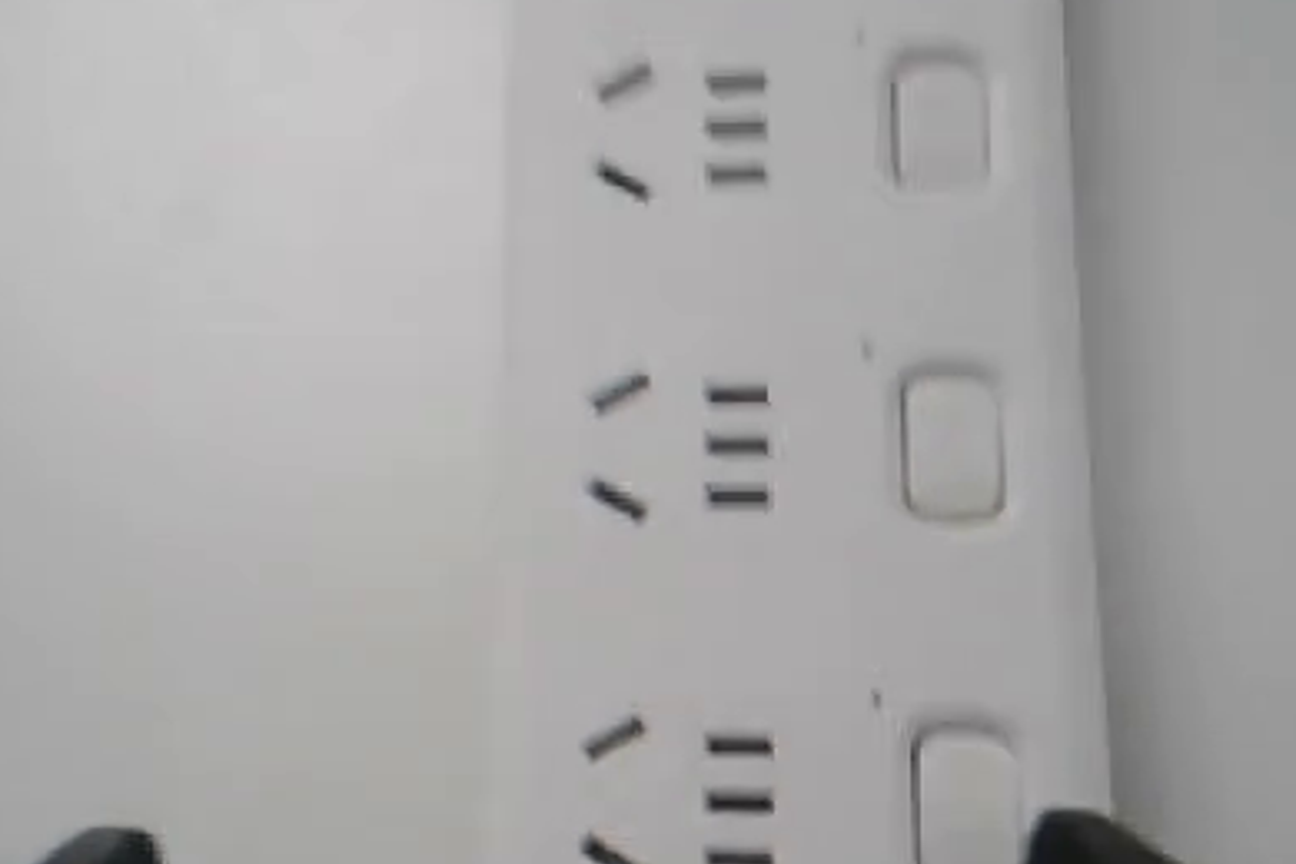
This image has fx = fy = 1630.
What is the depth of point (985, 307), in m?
0.184
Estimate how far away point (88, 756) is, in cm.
21.9
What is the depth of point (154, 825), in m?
0.216
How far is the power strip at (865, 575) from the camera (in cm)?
17.8
